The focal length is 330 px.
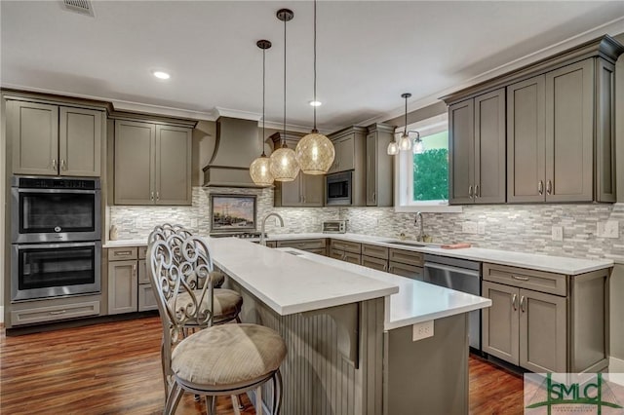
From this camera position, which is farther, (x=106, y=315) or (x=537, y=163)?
(x=106, y=315)

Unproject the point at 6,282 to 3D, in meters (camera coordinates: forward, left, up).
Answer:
(3.43, 3.18, -0.79)

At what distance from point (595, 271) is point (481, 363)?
1.13 metres

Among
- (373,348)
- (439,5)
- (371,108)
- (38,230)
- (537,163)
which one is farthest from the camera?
(371,108)

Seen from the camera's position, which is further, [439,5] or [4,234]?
[4,234]

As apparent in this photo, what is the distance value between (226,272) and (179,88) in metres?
2.94

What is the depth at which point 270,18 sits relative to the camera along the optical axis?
239cm

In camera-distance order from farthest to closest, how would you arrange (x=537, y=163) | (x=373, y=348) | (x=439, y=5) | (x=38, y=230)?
(x=38, y=230) → (x=537, y=163) → (x=439, y=5) → (x=373, y=348)

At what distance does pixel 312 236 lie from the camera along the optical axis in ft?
16.7

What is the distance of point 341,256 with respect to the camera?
4.83m

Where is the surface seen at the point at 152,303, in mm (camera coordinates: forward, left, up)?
(4008, 1940, -1169)

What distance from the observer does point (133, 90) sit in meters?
3.82

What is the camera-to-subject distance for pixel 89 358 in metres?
2.90

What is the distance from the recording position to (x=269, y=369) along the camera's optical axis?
127 centimetres

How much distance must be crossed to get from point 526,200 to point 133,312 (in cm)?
436

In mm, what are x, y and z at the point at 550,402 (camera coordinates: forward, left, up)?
(2246, -1626, -1333)

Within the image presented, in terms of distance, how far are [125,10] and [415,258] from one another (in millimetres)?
3307

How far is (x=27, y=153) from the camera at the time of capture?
349cm

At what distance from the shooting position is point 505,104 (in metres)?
2.96

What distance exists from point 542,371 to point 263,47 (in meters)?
3.31

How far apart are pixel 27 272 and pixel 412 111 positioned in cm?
484

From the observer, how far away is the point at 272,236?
4.96 metres

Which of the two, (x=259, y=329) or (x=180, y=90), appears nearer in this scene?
(x=259, y=329)
